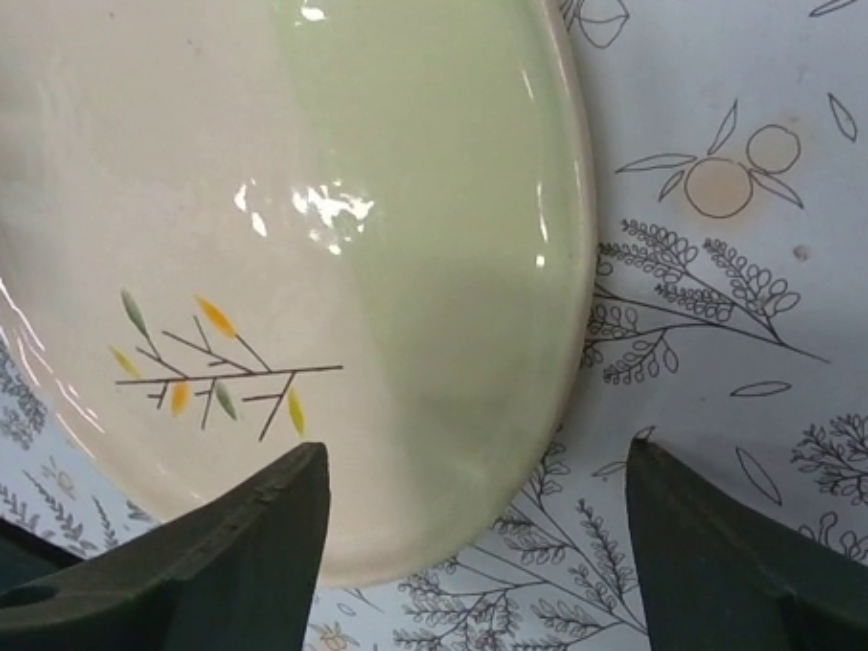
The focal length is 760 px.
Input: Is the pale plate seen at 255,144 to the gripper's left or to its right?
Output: left
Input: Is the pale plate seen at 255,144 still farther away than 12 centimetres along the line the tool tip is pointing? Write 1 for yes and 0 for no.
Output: 0
